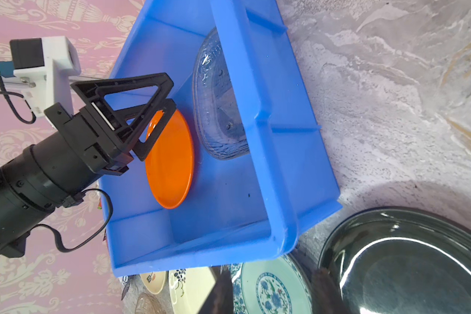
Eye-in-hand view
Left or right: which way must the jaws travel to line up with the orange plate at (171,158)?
left
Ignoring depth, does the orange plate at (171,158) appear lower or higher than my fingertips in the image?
higher
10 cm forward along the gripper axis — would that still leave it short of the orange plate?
yes
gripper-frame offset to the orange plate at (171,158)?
left: 15.7 cm, down: 11.8 cm, forward: 29.0 cm
